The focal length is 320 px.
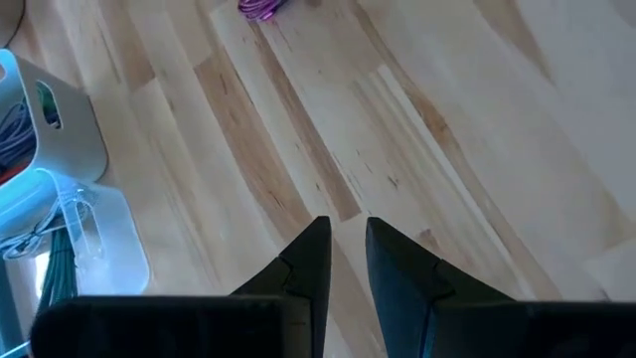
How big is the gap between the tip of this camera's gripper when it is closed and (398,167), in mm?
194

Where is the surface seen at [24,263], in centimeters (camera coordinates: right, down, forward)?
(-34.9, 9.5, 37.5)

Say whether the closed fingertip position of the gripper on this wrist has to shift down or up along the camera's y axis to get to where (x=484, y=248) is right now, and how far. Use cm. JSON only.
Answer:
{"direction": "down", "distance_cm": 3.6}

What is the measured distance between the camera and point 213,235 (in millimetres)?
326

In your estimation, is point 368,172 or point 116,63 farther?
point 116,63

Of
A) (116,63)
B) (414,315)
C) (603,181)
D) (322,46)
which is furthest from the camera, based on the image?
(116,63)

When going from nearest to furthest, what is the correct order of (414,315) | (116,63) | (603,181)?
(414,315)
(603,181)
(116,63)

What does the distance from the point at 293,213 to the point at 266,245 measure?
4.1 cm

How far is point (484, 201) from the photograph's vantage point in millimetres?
269

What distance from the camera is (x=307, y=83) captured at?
32.4 cm

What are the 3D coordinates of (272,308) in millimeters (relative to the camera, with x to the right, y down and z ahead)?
(-5, 14, 36)

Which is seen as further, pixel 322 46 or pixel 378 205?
pixel 322 46

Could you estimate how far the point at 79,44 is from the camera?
0.408m

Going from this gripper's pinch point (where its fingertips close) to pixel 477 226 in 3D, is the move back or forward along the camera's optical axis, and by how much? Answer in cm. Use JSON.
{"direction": "forward", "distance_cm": 15.9}

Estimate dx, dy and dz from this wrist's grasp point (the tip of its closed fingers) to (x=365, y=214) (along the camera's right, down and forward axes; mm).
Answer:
(30, 10, 183)

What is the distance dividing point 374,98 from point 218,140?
166mm

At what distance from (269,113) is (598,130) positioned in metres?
0.286

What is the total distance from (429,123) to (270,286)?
0.858ft

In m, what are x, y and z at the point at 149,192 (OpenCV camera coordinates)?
(-0.187, 0.011, 0.351)

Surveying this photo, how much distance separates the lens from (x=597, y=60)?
10.33 inches

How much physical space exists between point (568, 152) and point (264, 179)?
0.265 metres

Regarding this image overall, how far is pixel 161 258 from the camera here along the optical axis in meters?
0.337

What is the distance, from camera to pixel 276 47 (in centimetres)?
33.8

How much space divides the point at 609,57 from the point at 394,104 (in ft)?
0.574

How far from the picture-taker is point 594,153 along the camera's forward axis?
25.4 centimetres

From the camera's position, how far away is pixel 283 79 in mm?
331

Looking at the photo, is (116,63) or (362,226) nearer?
(362,226)
